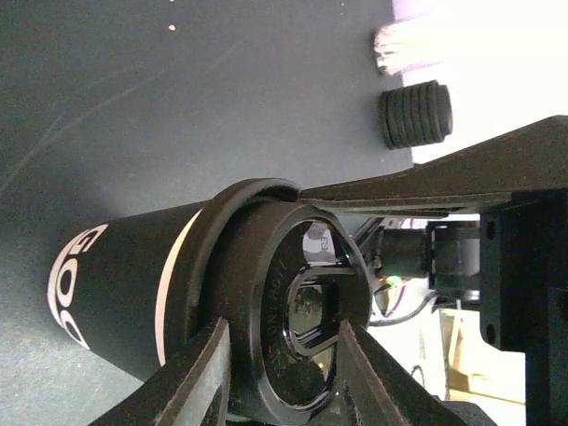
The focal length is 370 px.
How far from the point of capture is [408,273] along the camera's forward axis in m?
0.446

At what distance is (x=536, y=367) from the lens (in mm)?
118

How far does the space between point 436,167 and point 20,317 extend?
6.84 inches

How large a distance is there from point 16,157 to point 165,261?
0.100m

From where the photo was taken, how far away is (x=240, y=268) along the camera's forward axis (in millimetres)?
95

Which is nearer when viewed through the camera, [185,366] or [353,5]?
[185,366]

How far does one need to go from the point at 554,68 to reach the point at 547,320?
61.4cm

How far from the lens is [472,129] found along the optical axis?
2.149ft

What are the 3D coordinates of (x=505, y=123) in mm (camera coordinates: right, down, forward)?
(381, -154, 624)

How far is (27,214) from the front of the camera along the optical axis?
0.157 meters

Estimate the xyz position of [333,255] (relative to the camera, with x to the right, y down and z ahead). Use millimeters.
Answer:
(17, 15, 129)

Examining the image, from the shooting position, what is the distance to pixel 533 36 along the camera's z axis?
557mm

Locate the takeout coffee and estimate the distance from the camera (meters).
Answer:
(131, 270), 0.116 meters

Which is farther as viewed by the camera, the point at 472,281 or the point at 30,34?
the point at 472,281

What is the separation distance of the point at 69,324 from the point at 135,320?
0.059 m

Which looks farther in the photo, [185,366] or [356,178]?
[356,178]

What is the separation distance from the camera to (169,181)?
0.723ft

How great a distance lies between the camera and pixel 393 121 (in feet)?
1.709
